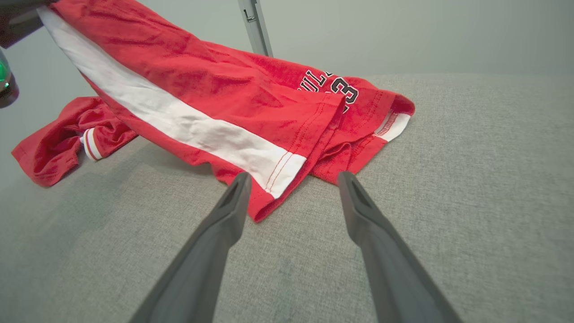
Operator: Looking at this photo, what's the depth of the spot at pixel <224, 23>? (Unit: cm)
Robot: 68.1 cm
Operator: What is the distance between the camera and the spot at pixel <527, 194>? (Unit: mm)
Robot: 130 mm
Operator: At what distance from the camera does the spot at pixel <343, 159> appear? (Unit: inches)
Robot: 7.0 in
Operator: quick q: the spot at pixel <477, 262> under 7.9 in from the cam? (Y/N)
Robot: Y
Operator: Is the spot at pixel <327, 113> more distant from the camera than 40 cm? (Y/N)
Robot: N
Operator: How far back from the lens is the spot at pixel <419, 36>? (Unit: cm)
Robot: 51.4 cm
